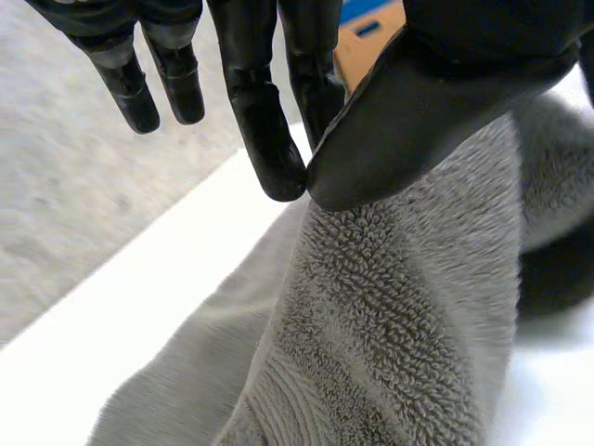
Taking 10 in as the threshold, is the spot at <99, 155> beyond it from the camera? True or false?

true

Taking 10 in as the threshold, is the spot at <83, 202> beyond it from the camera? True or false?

true

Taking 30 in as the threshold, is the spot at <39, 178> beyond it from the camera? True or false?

false

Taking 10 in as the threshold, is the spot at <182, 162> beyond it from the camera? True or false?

true

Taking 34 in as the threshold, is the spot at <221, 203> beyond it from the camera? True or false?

false

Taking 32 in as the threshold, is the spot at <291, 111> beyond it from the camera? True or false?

true

